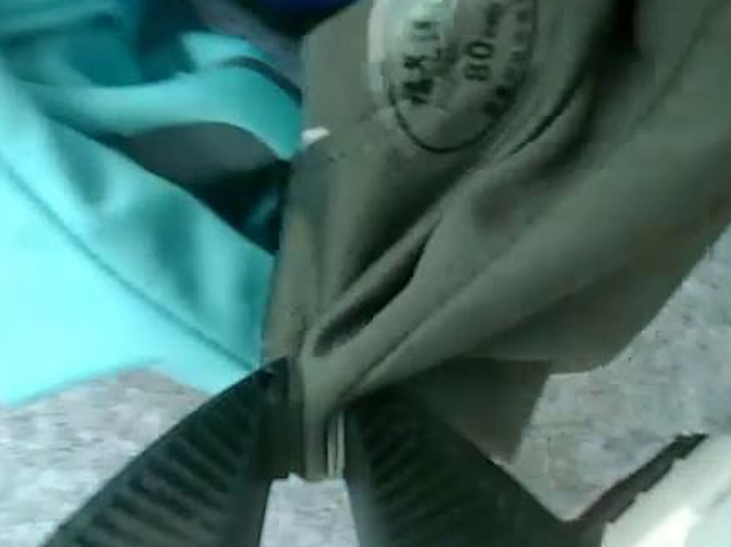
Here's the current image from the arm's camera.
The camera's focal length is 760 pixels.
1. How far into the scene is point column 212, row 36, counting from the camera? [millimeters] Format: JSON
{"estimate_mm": 150}
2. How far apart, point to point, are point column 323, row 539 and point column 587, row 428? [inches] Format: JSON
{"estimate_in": 3.4}
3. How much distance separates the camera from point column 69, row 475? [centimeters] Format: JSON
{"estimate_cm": 22.3}
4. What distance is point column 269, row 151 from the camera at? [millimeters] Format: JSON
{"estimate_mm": 136}
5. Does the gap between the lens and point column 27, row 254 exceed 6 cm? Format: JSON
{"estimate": true}
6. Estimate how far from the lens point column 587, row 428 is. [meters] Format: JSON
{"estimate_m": 0.221}
